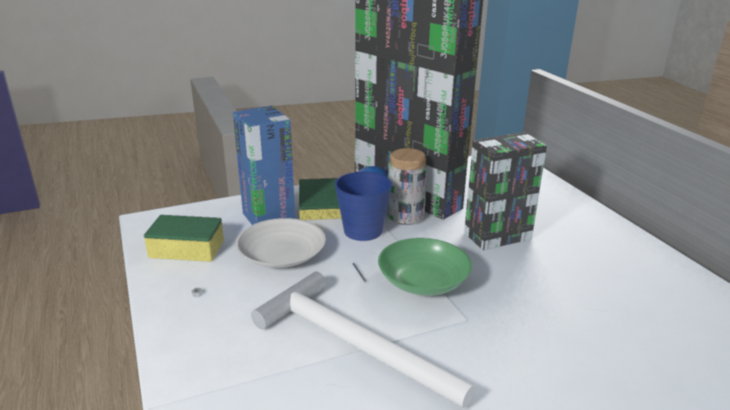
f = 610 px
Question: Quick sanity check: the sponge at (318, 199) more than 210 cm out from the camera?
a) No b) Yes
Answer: a

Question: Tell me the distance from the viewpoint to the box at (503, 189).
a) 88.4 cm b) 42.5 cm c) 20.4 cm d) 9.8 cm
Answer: a

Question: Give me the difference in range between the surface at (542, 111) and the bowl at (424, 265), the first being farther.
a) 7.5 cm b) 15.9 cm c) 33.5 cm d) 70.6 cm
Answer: c

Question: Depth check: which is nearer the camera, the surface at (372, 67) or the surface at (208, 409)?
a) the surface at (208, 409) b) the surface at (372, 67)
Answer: a

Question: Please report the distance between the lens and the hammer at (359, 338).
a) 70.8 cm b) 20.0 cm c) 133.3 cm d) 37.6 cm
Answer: a

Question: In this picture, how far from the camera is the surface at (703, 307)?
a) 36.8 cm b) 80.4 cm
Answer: b

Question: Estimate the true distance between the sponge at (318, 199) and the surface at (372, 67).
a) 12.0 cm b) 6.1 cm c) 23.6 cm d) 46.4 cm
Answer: c

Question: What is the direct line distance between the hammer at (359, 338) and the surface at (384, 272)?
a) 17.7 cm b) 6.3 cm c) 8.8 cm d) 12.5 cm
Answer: d

